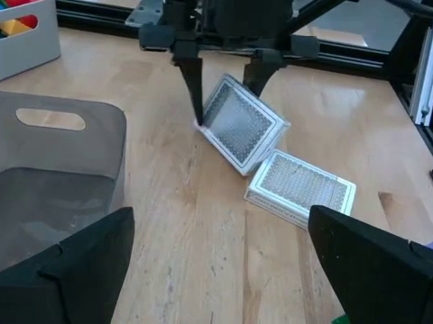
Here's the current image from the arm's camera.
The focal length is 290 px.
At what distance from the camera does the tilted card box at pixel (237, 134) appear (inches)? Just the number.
11.8

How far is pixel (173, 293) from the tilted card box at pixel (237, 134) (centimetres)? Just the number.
16.1

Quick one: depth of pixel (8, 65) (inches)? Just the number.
13.6

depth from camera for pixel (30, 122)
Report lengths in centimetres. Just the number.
30.9

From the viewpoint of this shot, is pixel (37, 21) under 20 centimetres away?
No

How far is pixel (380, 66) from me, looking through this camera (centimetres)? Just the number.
48.8

